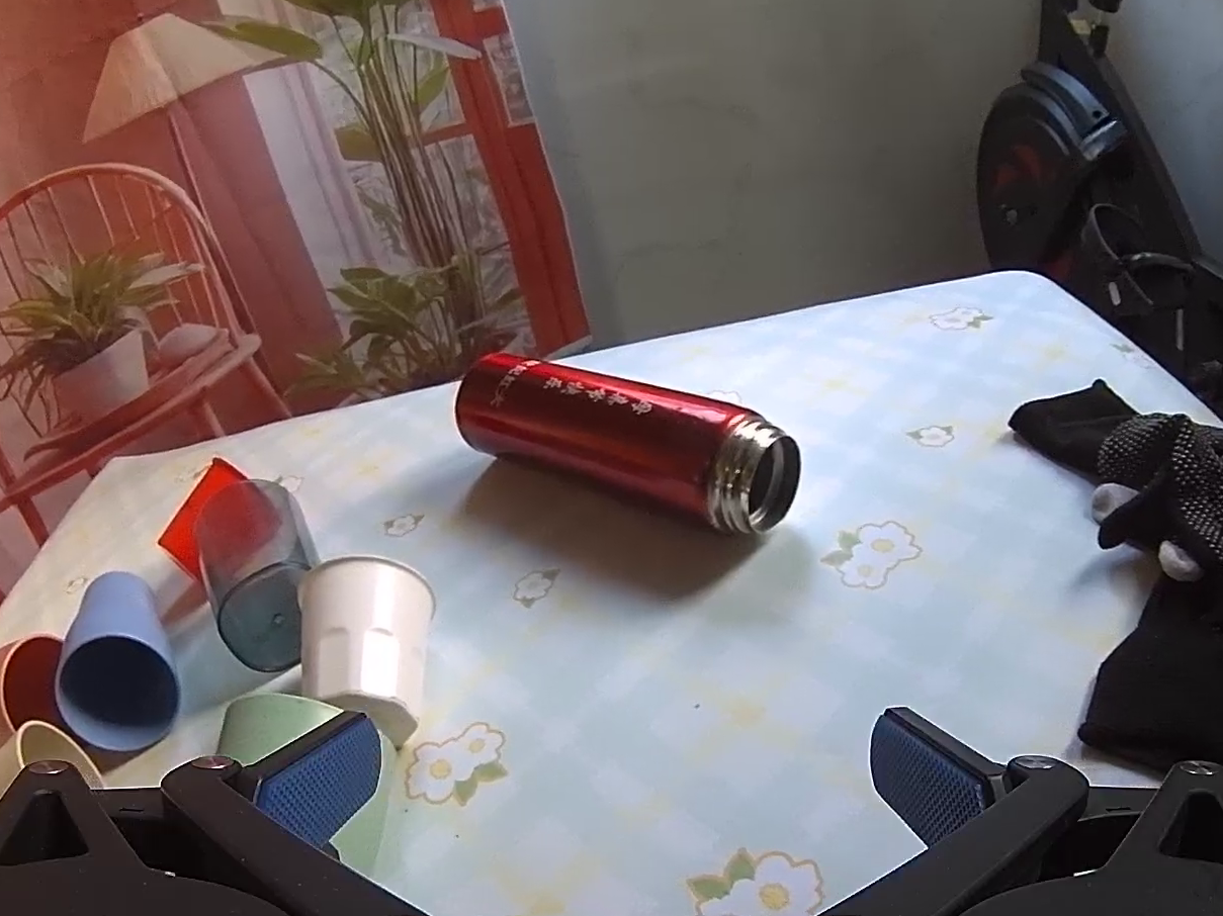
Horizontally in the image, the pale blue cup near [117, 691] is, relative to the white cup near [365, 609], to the left.
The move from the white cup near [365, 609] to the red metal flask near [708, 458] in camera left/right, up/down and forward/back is 0.143 meters to the right, 0.064 meters up and 0.028 meters forward.
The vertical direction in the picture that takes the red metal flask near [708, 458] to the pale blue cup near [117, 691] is down.
